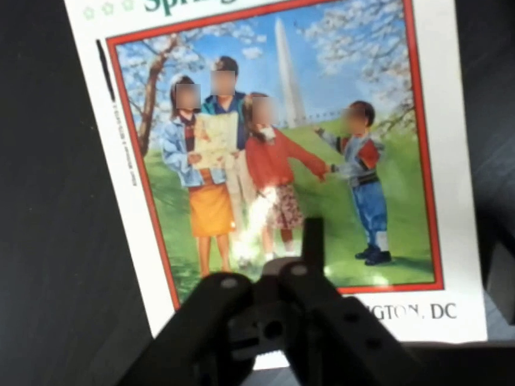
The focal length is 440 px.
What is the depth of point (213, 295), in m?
0.110
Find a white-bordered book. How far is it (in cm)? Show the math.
Location: (324, 59)
Endpoints: (108, 162), (468, 162)
Apparent size = 468 - 108 = 360 px
Real size ≈ 14.3 cm
Distance = focal length * real size / apparent size = 440 * 14.3 / 360 = 17.5 cm
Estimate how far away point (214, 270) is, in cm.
18.5
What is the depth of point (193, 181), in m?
0.178
